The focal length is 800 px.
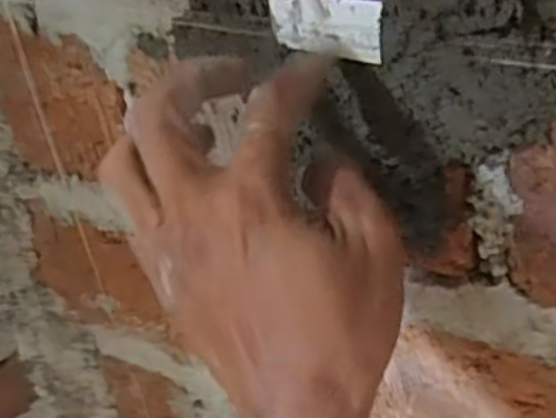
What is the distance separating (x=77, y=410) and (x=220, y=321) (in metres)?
0.456

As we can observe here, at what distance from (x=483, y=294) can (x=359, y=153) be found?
0.314 ft

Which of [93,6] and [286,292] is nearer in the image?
[286,292]

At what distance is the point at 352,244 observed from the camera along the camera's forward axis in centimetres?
27.7

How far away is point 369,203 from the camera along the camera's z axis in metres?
0.288

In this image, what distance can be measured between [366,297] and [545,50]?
0.120 metres

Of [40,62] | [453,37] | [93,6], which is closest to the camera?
[453,37]

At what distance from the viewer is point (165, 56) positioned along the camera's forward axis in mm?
443

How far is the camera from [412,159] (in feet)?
1.159

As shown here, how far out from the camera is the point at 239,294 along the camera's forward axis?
0.280 m

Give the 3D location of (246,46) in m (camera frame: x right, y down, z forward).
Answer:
(-0.014, -0.076, 0.389)

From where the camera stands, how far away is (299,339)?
275mm

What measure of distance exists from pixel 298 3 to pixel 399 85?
0.054 metres

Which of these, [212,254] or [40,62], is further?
[40,62]

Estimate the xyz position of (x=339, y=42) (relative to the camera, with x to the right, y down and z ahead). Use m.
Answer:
(0.026, -0.068, 0.333)

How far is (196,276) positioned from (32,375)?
42.5 cm

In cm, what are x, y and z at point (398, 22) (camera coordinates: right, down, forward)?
(4.7, -7.2, 31.2)

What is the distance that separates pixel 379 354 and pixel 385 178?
11.1cm

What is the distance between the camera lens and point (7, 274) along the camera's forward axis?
0.619 metres

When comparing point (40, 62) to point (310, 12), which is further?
point (40, 62)

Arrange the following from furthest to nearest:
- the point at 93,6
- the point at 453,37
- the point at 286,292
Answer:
the point at 93,6
the point at 453,37
the point at 286,292

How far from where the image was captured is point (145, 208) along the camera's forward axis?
304mm

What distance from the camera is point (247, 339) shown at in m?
0.282
